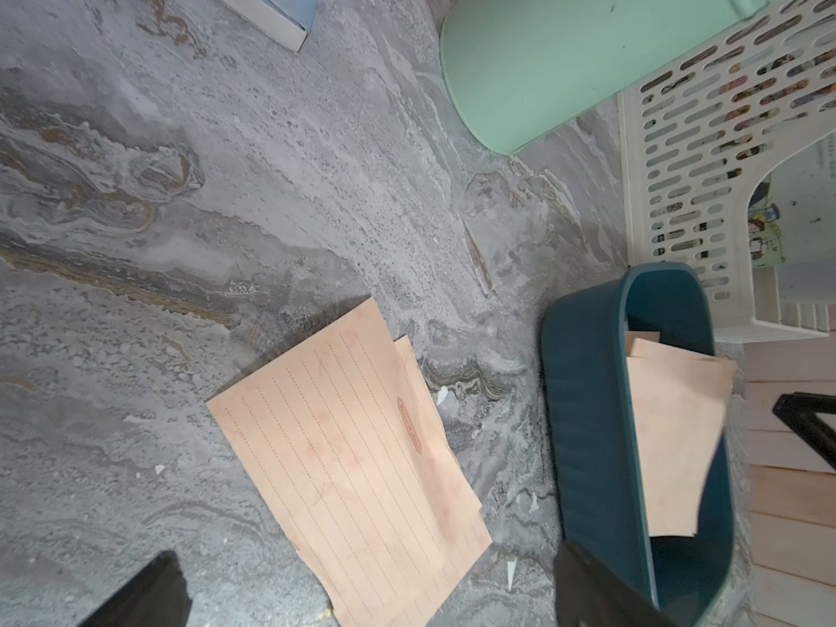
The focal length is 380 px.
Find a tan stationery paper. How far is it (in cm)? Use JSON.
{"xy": [332, 426], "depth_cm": 19.6}
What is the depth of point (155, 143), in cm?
16.3
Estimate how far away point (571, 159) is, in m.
0.338
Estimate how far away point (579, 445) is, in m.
0.267
